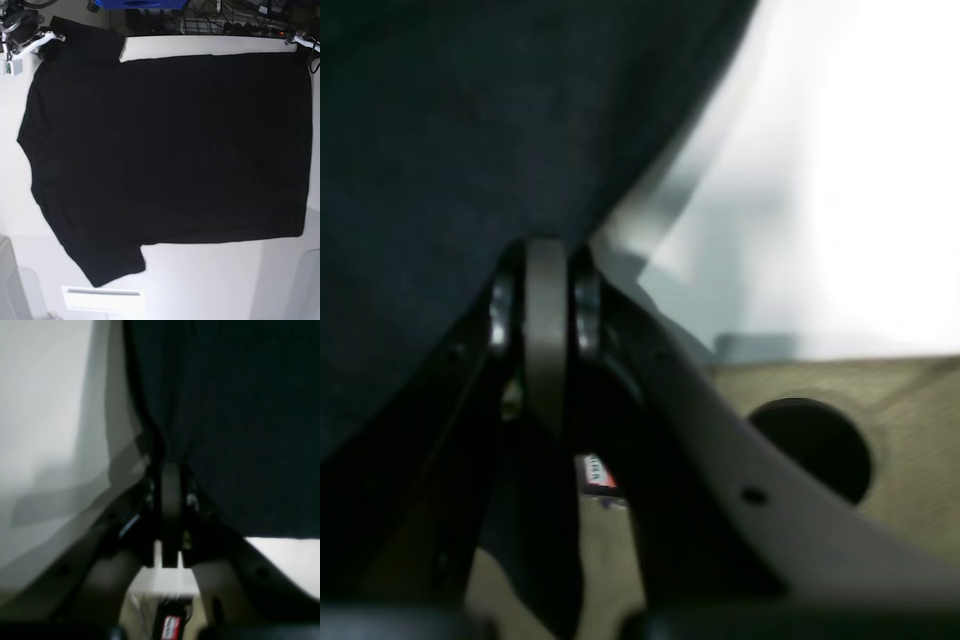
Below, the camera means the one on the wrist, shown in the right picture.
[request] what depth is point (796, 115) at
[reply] 10.7 cm, roughly.
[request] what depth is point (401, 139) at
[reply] 12.6 cm, roughly.
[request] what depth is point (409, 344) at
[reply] 13.8 cm, roughly.
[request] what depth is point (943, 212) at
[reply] 10.8 cm, roughly.
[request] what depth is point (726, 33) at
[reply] 10.5 cm, roughly.
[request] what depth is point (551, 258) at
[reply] 9.6 cm, roughly.
